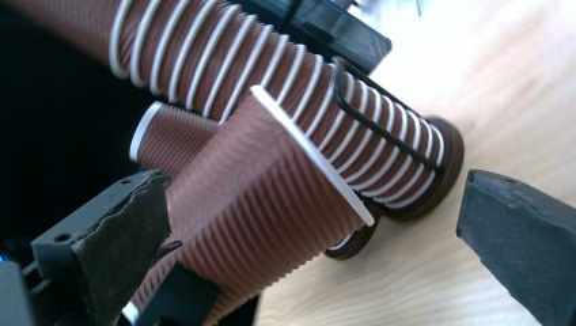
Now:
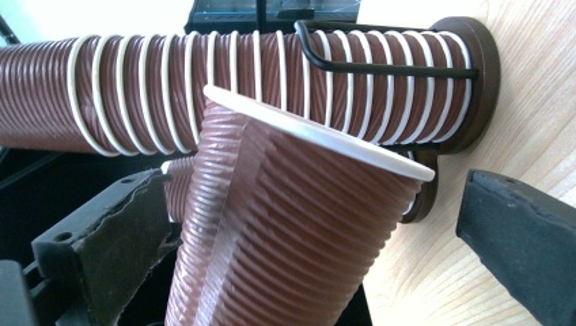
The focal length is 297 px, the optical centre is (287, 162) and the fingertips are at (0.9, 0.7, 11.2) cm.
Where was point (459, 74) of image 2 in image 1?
[430, 164]
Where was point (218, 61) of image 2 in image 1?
[262, 54]
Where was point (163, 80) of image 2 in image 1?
[210, 43]
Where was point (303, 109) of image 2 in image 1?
[308, 128]
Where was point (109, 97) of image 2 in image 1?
[155, 30]
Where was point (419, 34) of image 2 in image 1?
[417, 119]
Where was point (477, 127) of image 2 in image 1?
[422, 209]
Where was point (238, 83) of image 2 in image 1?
[270, 82]
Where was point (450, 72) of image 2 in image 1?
[424, 160]
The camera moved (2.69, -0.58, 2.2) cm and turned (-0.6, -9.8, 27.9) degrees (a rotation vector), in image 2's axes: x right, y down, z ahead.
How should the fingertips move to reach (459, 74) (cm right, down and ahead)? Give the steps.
Match in image 1: (430, 164)
Lens distortion: small
Corrected for the turn = (430, 164) rotated by (0.6, 9.8, -27.9) degrees = (478, 74)
Parallax in x = 478 - 459 = 19 px
Pixels from centre = 478 - 287 = 191 px
Depth = (focal length * move right - pixels from centre * move ahead) / parallax = (297 * 2.69 - 191 * 2.2) / 19 = (798.93 - 420.2) / 19 = 378.73 / 19 = 19.9 cm
Right of the camera ~ 11.7 cm
Down from the camera ~ -6.0 cm
Offset = (right, down, depth) - fingertips = (11.7, -6.0, 19.9) - (0.9, 0.7, 11.2) = (10.8, -6.7, 8.7) cm
Between the fingers? no
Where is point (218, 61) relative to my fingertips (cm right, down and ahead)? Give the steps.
Match in image 1: (262, 54)
Lens distortion: small
Corrected for the turn = (262, 54) rotated by (0.6, 9.8, -27.9) degrees = (263, 64)
Parallax in x = 263 - 218 = 45 px
Pixels from centre = 263 - 287 = -24 px
Depth = (focal length * move right - pixels from centre * move ahead) / parallax = (297 * 2.69 - (-24) * 2.2) / 45 = (798.93 - (-52.8)) / 45 = 851.73 / 45 = 18.9 cm
Right of the camera = (x - centre x) * depth / focal length = (218 - 287) * 18.9 / 297 = -4.4 cm
Down from the camera = (y - centre y) * depth / focal length = (61 - 162) * 18.9 / 297 = -6.4 cm
Offset = (right, down, depth) - fingertips = (-4.4, -6.4, 18.9) - (0.9, 0.7, 11.2) = (-5.3, -7.1, 7.7) cm
Between the fingers? no
